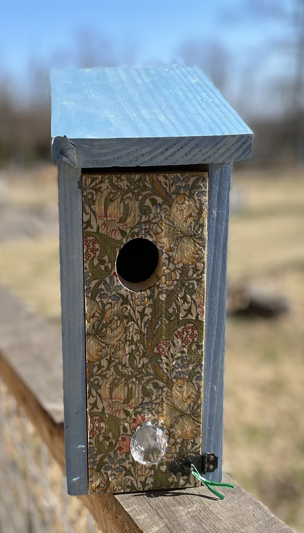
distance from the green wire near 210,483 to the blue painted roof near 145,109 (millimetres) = 279
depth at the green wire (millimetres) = 583
